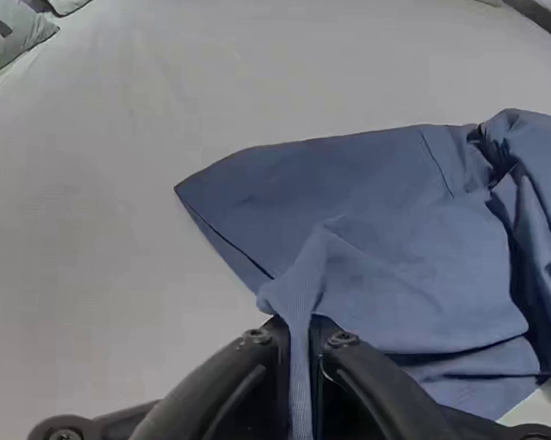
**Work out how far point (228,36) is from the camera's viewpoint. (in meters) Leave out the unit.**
0.407

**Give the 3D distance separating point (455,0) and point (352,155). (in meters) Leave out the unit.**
0.889

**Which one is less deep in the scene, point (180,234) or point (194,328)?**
point (194,328)

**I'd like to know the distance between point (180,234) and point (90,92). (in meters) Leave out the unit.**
0.254

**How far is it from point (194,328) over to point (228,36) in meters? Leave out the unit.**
0.405

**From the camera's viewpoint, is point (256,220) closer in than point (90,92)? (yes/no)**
Yes.

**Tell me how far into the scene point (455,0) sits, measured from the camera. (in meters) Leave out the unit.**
0.685

